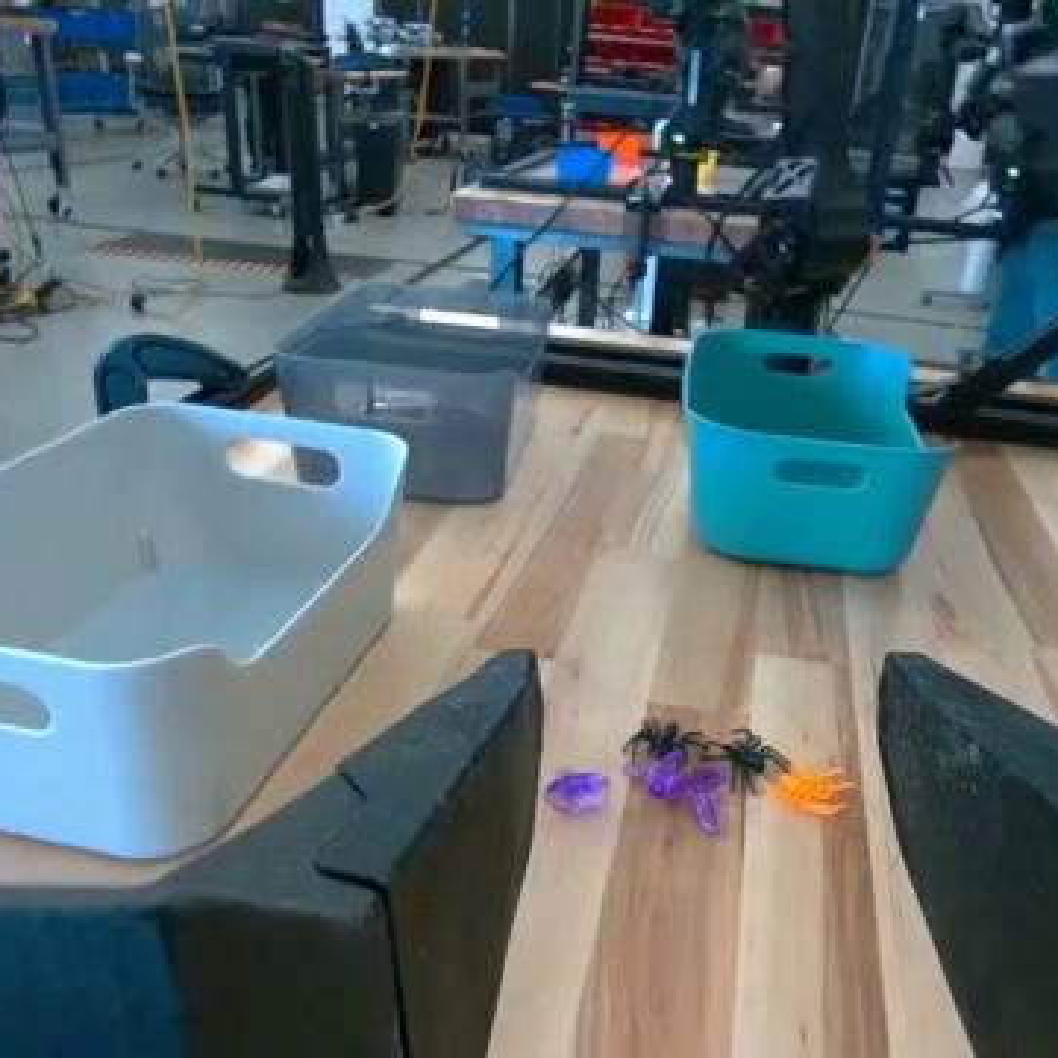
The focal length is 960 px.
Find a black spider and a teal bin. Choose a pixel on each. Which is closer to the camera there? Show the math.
Black spider: at (747, 753), depth: about 37.2 cm
Teal bin: at (818, 471), depth: about 48.7 cm
Comparison: 37.2 < 48.7
Closer to the camera: black spider
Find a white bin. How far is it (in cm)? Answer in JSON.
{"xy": [86, 633], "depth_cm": 40.6}
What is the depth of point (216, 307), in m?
4.032
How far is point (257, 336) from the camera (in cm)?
376.3
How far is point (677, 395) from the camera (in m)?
0.760
